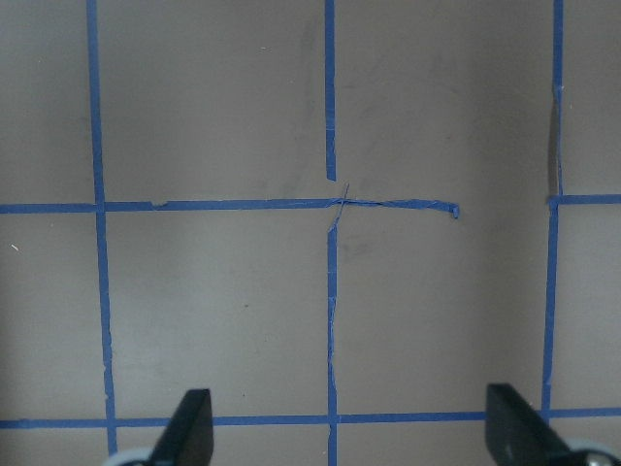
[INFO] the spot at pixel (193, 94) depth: 0.47 m
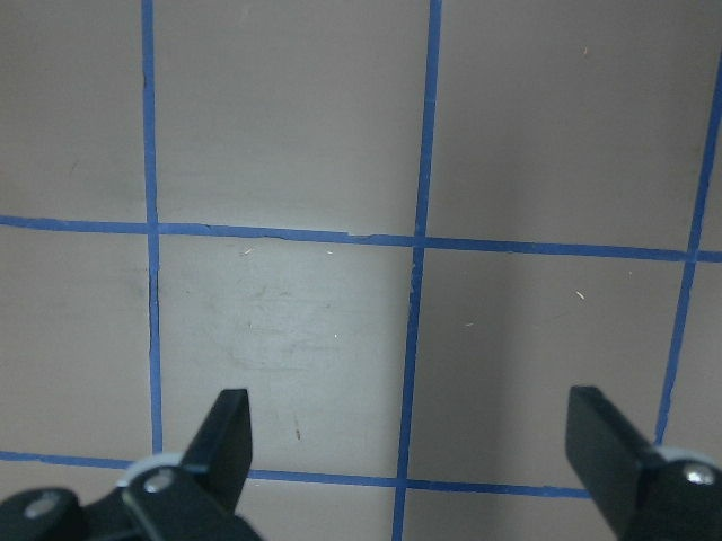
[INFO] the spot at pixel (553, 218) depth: 0.46 m
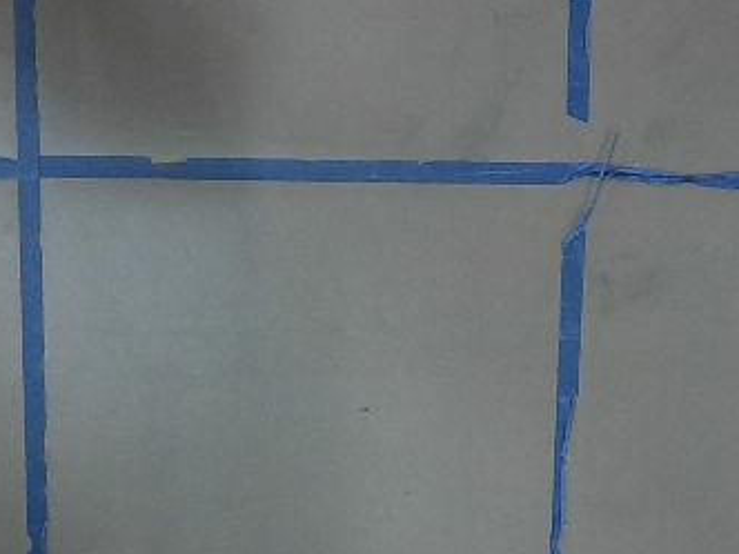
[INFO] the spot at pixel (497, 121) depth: 0.46 m
